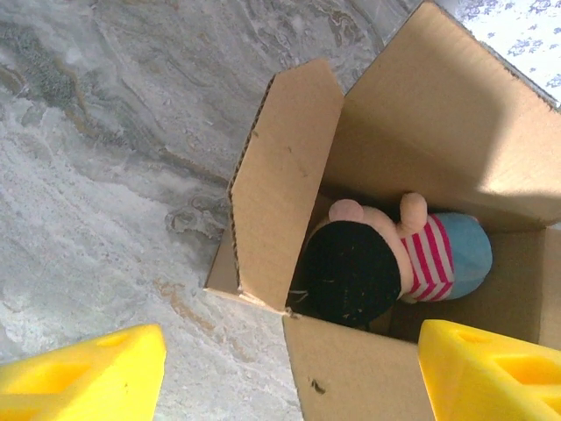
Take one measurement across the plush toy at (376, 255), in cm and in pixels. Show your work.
Real span ≈ 16.6 cm
Endpoints: (303, 277), (480, 225)
Apparent span = √((480 - 303)² + (277 - 225)²) = 184 px
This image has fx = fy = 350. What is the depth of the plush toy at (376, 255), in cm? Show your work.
Distance from the camera = focal length × real span / apparent span = 350 × 16.6 / 184 = 31.6 cm
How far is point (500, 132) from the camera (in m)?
0.223
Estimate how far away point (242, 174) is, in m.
0.142
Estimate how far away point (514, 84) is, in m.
0.197
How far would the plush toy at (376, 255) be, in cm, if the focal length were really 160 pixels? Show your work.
Distance from the camera = focal length × real span / apparent span = 160 × 16.6 / 184 = 14.4 cm
